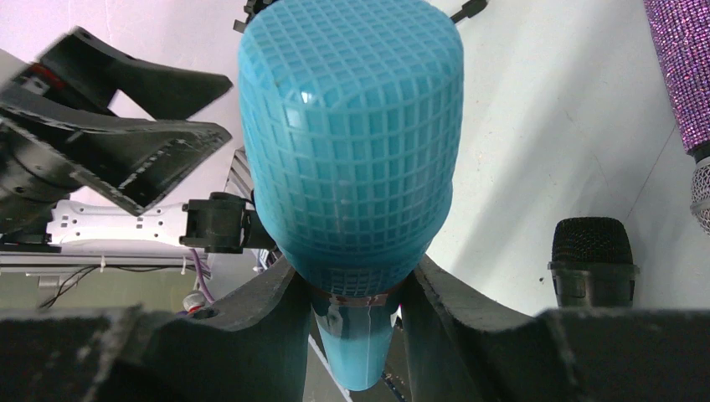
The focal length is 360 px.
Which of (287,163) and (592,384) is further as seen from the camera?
(287,163)

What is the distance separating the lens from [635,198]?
24.1cm

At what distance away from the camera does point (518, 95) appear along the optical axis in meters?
0.316

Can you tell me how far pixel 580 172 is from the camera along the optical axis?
0.270 m

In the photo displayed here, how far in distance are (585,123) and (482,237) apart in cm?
12.3

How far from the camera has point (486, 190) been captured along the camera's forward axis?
32.8cm

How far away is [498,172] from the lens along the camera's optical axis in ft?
1.056

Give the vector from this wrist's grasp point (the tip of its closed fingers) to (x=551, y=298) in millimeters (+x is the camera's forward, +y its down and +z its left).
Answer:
(125, 57, -149)

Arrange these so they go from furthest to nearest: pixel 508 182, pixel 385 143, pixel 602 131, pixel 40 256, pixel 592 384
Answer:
pixel 40 256 → pixel 508 182 → pixel 602 131 → pixel 385 143 → pixel 592 384

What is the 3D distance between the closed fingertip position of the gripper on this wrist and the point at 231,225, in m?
0.406

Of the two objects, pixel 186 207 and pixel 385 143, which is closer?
pixel 385 143

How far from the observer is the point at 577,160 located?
0.273 metres

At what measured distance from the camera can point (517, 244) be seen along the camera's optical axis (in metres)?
0.301

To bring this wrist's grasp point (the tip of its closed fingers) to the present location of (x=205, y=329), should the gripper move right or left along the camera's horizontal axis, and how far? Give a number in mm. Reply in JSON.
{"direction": "left", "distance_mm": 18}

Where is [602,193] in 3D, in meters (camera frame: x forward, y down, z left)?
(0.257, -0.007, -0.176)

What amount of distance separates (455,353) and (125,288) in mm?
937

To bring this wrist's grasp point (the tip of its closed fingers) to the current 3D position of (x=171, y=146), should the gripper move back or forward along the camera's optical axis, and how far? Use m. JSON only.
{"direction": "forward", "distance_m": 0.092}

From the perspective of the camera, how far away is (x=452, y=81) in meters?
0.063

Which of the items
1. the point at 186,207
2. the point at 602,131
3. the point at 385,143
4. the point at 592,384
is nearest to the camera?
the point at 592,384

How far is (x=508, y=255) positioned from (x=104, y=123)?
0.311 m

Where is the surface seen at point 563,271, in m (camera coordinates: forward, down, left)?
(0.231, 0.045, -0.133)

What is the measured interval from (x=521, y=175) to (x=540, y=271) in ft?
0.266

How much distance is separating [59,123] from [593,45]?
366mm

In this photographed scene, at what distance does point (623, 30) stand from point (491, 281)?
21.6 centimetres

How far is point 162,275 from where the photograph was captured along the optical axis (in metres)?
0.842

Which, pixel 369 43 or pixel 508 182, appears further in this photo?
pixel 508 182

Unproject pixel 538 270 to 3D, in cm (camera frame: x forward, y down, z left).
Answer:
(28.4, 5.4, -14.4)
